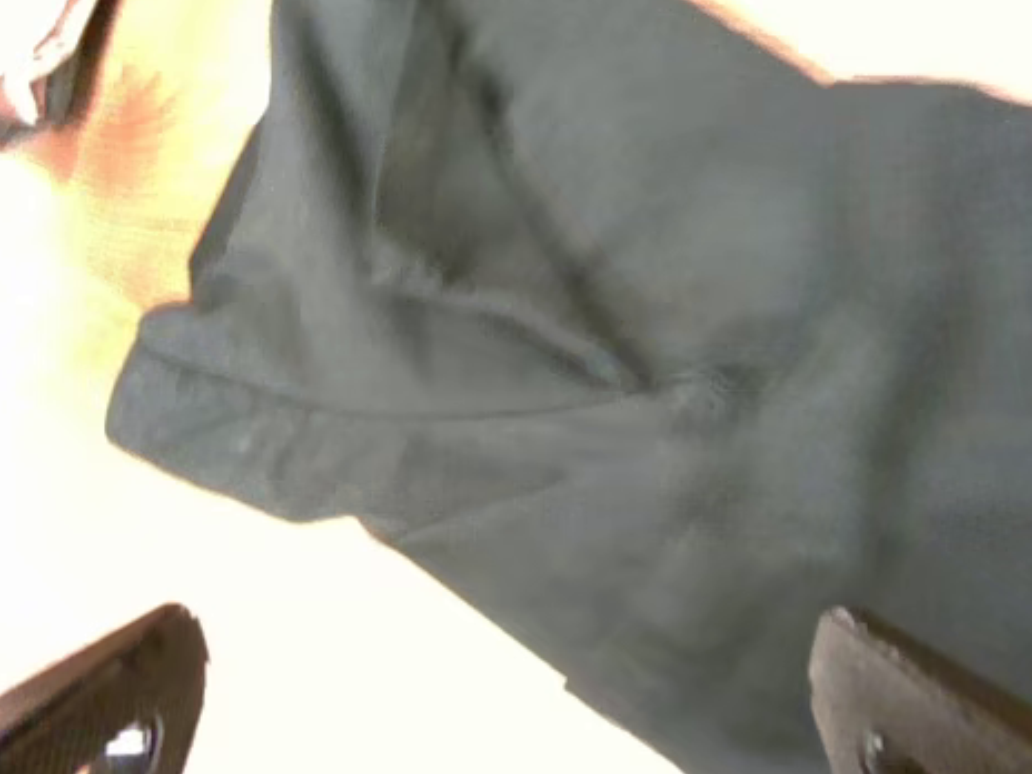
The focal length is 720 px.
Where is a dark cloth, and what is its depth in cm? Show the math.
Pixel: (723, 341)
Edge pixels: (627, 728), (818, 86)
Span in the image = √((818 − 627)² + (728 − 86)²) = 670 px
True span ≈ 20.0 cm
Depth = focal length × true span / span in the image = 720 × 20.0 / 670 = 21.5 cm
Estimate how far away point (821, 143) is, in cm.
19.9
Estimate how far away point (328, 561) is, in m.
0.302
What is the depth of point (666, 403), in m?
0.223
